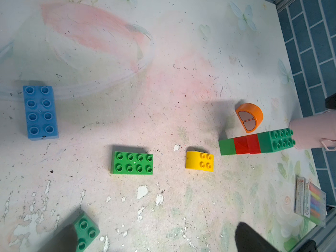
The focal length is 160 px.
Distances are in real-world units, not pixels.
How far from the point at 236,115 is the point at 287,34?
1.658ft

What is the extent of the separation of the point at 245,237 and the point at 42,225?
234 mm

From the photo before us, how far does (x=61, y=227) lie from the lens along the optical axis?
198mm

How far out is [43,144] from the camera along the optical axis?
0.205 m

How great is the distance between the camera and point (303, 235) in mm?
478

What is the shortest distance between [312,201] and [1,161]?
0.722 metres

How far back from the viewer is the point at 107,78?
0.876 feet

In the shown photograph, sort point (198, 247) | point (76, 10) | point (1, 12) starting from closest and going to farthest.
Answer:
point (1, 12)
point (76, 10)
point (198, 247)

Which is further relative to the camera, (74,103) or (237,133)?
(237,133)

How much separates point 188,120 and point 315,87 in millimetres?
583

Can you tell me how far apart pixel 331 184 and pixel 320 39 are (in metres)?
0.477

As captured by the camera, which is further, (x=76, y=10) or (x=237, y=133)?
(x=237, y=133)

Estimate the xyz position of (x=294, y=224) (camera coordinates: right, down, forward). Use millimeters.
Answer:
(348, 256, 465)

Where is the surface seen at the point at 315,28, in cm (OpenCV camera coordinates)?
(51.2, -31.8, 62.7)

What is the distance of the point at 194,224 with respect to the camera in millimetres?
301

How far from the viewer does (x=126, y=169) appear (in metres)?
0.236

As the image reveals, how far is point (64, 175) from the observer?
0.690ft

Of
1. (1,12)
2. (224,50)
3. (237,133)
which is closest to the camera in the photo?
(1,12)

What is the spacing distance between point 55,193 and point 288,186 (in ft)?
1.874

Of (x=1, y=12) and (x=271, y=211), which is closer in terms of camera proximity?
(x=1, y=12)

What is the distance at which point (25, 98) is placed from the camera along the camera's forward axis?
0.189 m

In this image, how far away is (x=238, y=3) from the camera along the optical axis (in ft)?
1.696

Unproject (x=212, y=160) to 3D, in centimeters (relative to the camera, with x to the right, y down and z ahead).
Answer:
(8.7, 6.5, 32.6)
